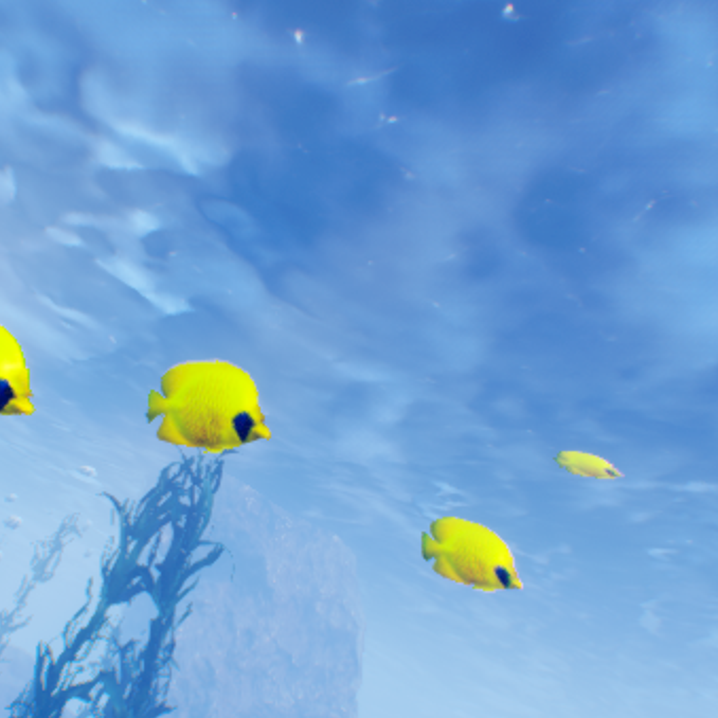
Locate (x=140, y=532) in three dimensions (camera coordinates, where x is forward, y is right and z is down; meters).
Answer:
(9.28, -3.20, 2.54)

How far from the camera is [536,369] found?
14.6 meters

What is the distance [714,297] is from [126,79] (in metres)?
10.1

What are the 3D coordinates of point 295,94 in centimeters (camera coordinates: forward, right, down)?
(1092, -106, -391)

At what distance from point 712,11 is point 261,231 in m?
7.78

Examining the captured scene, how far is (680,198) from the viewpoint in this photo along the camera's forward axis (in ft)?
34.5

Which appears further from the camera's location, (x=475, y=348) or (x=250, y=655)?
(x=250, y=655)

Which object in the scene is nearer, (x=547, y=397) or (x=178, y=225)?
(x=178, y=225)

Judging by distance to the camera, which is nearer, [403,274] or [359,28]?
[359,28]

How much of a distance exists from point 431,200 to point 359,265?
2.31m

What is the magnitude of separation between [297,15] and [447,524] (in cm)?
817

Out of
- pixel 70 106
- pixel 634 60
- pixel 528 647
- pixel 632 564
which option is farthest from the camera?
pixel 528 647

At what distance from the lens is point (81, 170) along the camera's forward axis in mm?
13793

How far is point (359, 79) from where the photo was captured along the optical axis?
34.2 ft

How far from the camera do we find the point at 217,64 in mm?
10883

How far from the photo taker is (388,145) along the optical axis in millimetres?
11192

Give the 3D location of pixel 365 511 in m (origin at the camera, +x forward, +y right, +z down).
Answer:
(24.53, 0.13, 5.69)

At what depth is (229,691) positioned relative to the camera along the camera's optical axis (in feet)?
71.2

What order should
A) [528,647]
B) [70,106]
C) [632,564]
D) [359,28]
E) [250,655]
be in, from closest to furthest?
[359,28] < [70,106] < [632,564] < [250,655] < [528,647]

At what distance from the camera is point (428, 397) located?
16.8 meters

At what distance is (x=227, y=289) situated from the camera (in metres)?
15.6

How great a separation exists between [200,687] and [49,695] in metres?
14.5

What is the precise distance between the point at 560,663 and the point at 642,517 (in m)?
18.6
